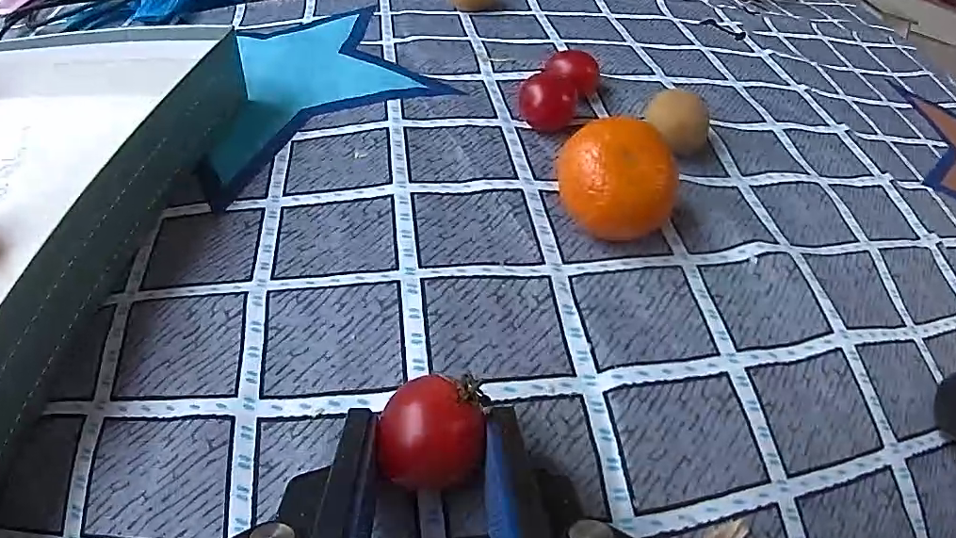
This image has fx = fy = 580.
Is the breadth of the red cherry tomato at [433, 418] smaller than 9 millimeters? No
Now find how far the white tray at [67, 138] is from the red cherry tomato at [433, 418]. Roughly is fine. My estimate is 208 millimeters.
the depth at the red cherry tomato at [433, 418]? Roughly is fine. Its depth is about 110 millimeters.
